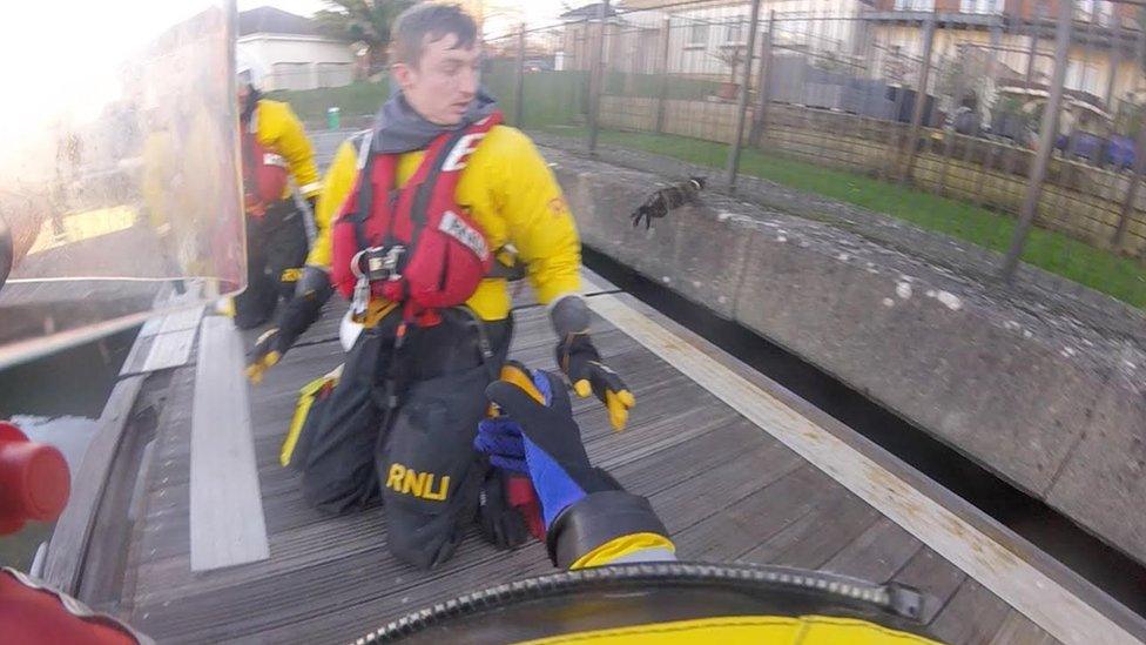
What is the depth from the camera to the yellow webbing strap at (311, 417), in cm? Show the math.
Edge pixels: (342, 363), (294, 469)
True size parallel to the image plane ~ 43.4 cm
Size in the image = sqrt((342 - 294)**2 + (469 - 363)**2) = 116 px
Focal length ~ 750 px
Distance from the camera = focal length * true size / size in the image = 750 * 43.4 / 116 = 280.6 cm
